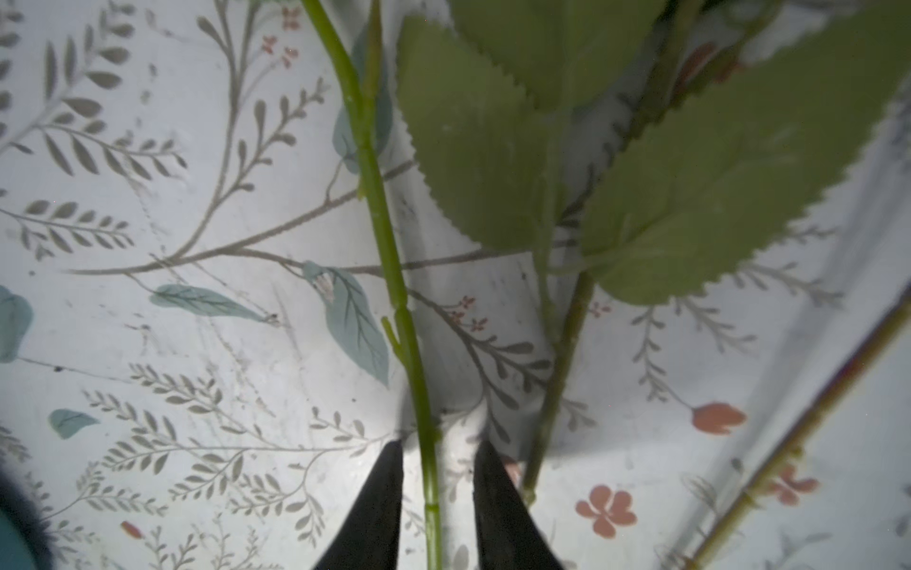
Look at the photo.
Query: Current distance from fingertips to the green stem seen at [362, 129] (cm)? Answer in a sentence.
Result: Distance from the claw tips to the green stem seen at [362, 129] is estimated at 8.9 cm.
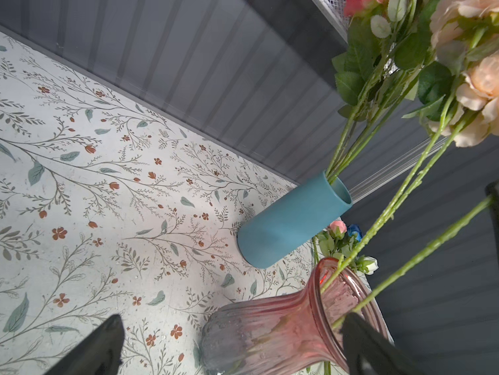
Query: Current distance from fingertips to the pink vase seen at [266, 337] (cm)? Answer in a sentence.
Result: Distance from the claw tips to the pink vase seen at [266, 337] is estimated at 17.7 cm.
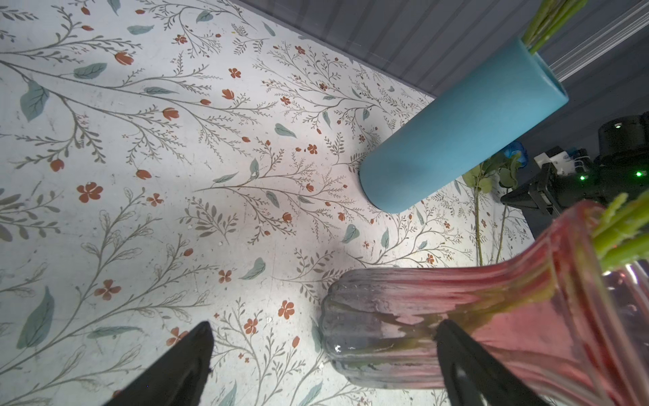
Query: Current distance from fingertips to the blue vase seen at [510, 93] (cm)? Answer in a sentence.
Result: Distance from the claw tips to the blue vase seen at [510, 93] is estimated at 23.2 cm.
